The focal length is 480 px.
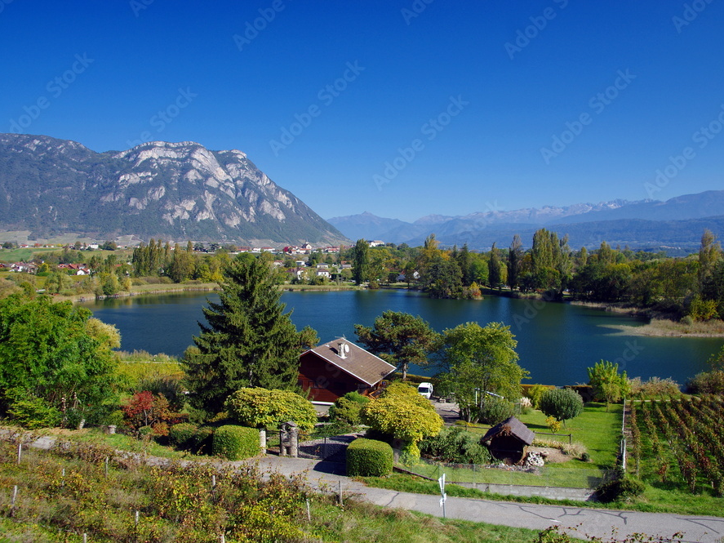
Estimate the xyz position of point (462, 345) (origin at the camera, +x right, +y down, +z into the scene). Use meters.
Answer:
(5.01, 3.72, 24.15)

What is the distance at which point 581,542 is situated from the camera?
30.9 ft

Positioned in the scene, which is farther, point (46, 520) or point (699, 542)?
point (699, 542)

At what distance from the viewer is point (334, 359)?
25.3 metres

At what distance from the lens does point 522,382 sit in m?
34.4

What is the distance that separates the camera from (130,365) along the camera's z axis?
30.0 metres

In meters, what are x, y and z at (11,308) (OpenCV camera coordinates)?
(-12.20, 1.29, 16.91)

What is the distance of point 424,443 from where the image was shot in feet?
50.0

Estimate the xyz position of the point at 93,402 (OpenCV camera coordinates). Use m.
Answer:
(-9.65, 4.71, 17.48)

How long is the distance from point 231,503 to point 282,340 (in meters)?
12.3

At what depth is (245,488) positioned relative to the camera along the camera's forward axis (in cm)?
949

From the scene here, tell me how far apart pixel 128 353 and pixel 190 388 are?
61.5 ft

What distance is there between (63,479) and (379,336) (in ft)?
76.1

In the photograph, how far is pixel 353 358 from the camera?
86.4ft

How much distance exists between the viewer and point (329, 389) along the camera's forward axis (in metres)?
25.4

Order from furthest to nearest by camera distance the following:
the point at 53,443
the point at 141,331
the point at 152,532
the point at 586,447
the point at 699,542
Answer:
the point at 141,331 → the point at 586,447 → the point at 53,443 → the point at 699,542 → the point at 152,532

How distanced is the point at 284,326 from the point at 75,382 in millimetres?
7968

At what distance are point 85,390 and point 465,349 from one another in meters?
16.4

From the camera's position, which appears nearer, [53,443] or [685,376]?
[53,443]

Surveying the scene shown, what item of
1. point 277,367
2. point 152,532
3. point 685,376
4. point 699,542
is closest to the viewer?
point 152,532

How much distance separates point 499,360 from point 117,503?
59.6 ft

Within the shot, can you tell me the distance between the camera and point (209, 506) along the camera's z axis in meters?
8.29

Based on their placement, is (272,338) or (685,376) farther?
(685,376)
